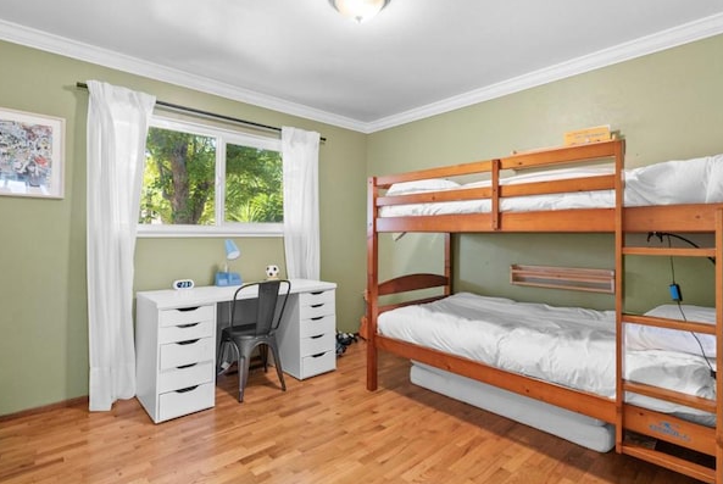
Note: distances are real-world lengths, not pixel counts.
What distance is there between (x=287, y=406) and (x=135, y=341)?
3.92 ft

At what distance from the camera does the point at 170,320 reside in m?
2.46

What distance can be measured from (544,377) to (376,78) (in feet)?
8.16

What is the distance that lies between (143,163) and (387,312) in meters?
2.06

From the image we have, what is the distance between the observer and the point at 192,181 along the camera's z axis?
325 cm

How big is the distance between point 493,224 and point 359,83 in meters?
1.79

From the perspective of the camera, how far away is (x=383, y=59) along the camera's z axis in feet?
9.53

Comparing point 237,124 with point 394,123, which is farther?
point 394,123

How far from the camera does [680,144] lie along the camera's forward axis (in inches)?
99.5

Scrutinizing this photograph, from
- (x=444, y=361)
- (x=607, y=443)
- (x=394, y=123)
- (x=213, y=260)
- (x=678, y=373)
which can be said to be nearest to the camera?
(x=678, y=373)

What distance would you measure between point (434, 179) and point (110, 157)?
2236 mm

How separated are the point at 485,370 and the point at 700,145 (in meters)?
1.88

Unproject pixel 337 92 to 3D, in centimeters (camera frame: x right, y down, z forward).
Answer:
(-22, -133, 354)

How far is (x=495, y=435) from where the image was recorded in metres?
2.30

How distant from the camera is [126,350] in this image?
2.73 metres

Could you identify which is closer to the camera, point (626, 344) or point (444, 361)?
point (626, 344)

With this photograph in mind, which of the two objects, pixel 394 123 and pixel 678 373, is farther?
pixel 394 123

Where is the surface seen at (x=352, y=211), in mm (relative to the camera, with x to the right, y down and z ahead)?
(-98, -336, 4418)

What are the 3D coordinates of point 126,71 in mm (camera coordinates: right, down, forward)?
(-1690, -1224, 2843)

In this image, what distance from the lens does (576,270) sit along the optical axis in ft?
9.60

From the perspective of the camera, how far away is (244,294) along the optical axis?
2.85 m

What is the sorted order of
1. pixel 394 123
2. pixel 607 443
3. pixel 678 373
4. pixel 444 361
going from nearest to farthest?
pixel 678 373 < pixel 607 443 < pixel 444 361 < pixel 394 123

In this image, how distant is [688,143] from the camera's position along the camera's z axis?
250cm
